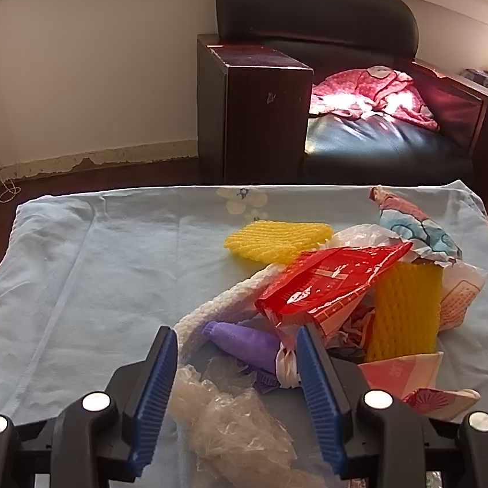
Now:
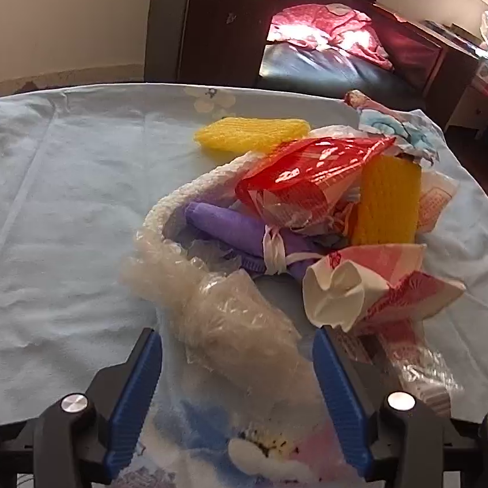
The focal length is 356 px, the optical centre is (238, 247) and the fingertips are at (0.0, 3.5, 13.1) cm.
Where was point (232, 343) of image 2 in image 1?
[230, 461]
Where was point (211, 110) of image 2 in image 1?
[243, 211]
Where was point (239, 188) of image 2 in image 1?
[258, 304]
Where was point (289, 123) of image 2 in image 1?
[312, 228]
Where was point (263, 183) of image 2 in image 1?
[276, 304]
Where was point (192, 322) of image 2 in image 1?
[198, 439]
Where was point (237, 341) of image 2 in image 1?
[234, 459]
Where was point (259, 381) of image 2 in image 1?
out of view
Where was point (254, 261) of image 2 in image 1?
[269, 377]
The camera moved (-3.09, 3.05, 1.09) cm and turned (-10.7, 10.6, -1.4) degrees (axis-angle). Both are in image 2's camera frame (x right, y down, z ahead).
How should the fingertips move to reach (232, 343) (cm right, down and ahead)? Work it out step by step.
Same point in image 1: (230, 461)
Lens distortion: noticeable, but triangulation still works here
Without the rotation = (230, 461) rotated by (10.7, -10.6, 1.4) degrees = (162, 381)
Disparity in x = 162 - 232 = -70 px
Pixels from centre = 162 - 238 = -76 px
Depth = (focal length * move right - pixels from centre * move ahead) / disparity = (356 * (-3.09) - (-76) * 1.09) / (-70) = (-1100.04 - (-82.84)) / (-70) = -1017.2 / (-70) = 14.5 cm
Right of the camera ~ -0.3 cm
Down from the camera ~ 4.1 cm
Offset = (right, down, depth) - fingertips = (-0.3, 4.1, 14.5) - (0.0, 3.5, 13.1) = (-0.3, 0.6, 1.4) cm
Would the fingertips close on that exact spot? maybe
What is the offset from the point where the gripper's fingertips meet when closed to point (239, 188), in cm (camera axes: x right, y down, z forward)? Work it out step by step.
Same point in image 1: (258, 304)
Lens distortion: small
Without the rotation = (258, 304) rotated by (10.7, -10.6, 1.4) degrees = (191, 237)
Disparity in y = 237 - 188 = 49 px
Pixels from centre = 237 - 247 = -10 px
Depth = (focal length * move down - pixels from centre * move ahead) / disparity = (356 * 3.05 - (-10) * 1.09) / 49 = (1085.8 - (-10.9)) / 49 = 1096.7 / 49 = 22.4 cm
Right of the camera = (x - centre x) * depth / focal length = (239 - 238) * 22.4 / 356 = 0.1 cm
Down from the camera = (y - centre y) * depth / focal length = (188 - 247) * 22.4 / 356 = -3.7 cm
Offset = (right, down, depth) - fingertips = (0.1, -3.7, 22.4) - (0.0, 3.5, 13.1) = (0.1, -7.2, 9.3) cm
Would the fingertips close on that exact spot? no
